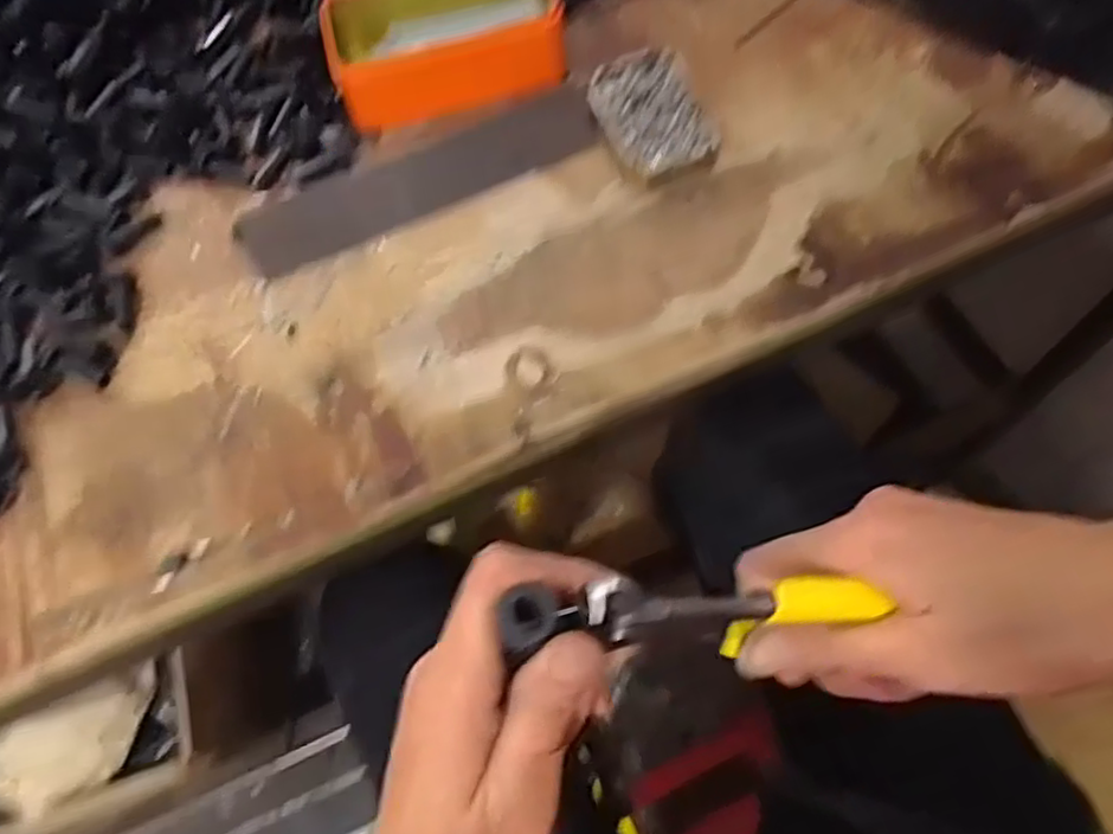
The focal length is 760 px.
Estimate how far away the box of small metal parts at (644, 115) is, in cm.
46.6
